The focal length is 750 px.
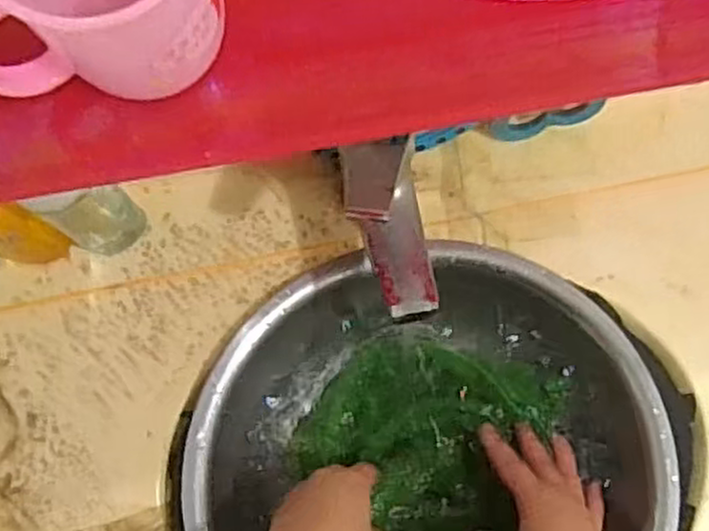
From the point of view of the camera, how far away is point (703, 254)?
584 mm

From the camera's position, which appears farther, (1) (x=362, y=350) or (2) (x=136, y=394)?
(1) (x=362, y=350)

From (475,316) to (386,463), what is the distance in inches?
5.44

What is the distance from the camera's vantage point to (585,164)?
1.943 feet

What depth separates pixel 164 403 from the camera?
0.553m

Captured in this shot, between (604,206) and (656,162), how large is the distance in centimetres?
5.7

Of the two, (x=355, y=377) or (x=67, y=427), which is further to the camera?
(x=355, y=377)

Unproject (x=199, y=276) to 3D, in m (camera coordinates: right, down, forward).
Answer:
(-0.116, 0.011, 0.578)

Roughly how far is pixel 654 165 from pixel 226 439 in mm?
401

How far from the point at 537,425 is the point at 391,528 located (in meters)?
0.144

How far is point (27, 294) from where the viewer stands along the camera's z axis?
57.8 centimetres

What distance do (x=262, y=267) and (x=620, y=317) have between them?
278 millimetres

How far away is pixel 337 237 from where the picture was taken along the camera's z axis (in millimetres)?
582

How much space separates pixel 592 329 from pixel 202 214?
314 millimetres

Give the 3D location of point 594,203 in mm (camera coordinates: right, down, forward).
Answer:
(189, -47, 589)

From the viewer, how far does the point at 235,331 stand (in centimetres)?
56.7

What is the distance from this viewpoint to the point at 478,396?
0.599m

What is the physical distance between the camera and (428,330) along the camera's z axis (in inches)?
24.23

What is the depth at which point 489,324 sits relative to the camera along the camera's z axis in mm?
602

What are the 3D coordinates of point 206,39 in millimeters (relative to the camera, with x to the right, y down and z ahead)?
(-61, -92, 329)
